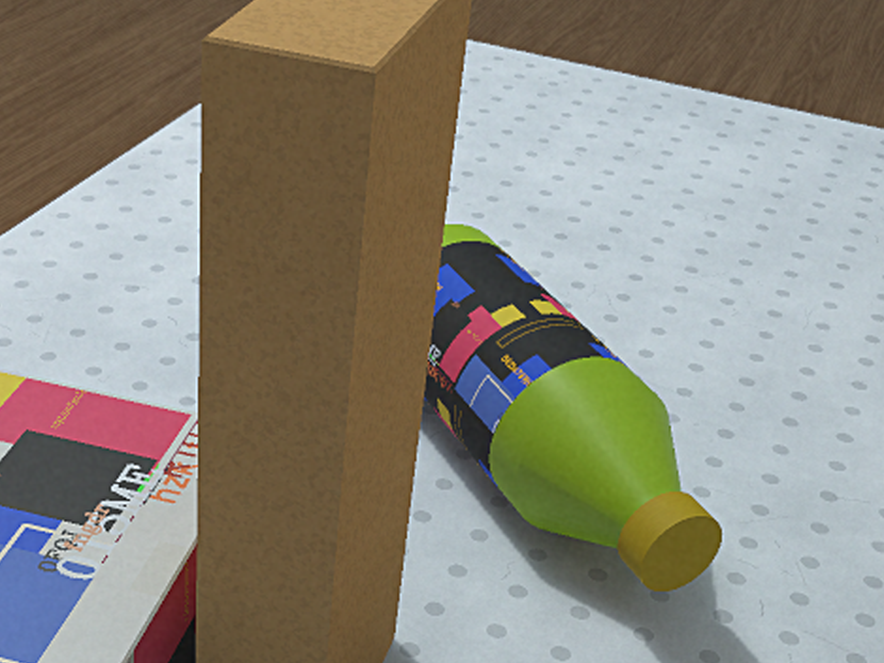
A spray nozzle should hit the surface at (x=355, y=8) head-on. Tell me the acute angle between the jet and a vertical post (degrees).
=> ~0°
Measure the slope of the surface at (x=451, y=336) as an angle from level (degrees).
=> ~54°
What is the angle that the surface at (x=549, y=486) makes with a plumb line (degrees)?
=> ~6°
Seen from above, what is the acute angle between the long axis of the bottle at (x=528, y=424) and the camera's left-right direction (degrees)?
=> ~63°
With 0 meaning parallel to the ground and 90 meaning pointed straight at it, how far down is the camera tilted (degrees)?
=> ~31°
